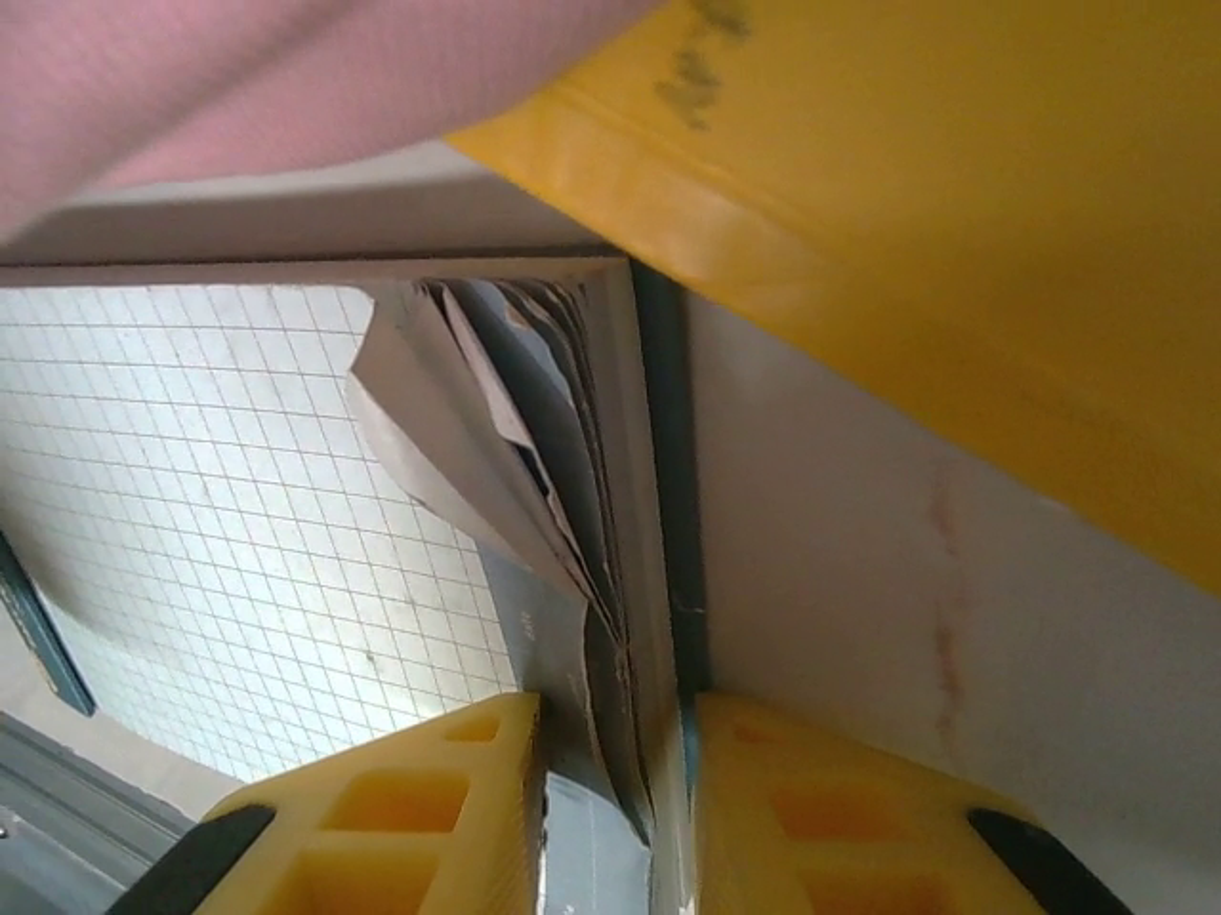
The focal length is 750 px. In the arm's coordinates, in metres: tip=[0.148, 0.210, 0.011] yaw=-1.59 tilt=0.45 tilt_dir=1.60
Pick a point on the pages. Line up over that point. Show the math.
Pages: at (479, 439)
Going straight down, the gripper lands at: (617, 725)
Offset right in the image: about -0.011 m
Offset up in the image: about 0.042 m
Image right, in the arm's axes = (cos(yaw), sin(yaw)) = (cos(-1.59), sin(-1.59)) = (-0.019, -1.000)
Image up, in the arm's axes = (-sin(yaw), cos(yaw)) = (1.000, -0.019)
Move = offset right * image right + offset up * image up = -0.011 * (-0.019, -1.000) + 0.042 * (1.000, -0.019) = (0.042, 0.010) m
Goal = tip + move = (0.148, 0.210) + (0.042, 0.010) = (0.190, 0.220) m
Distance to move = sqrt(0.042^2 + 0.010^2) = 0.043 m
Lined up to begin with (within 0.02 m)? 0.043 >= 0.02, so no
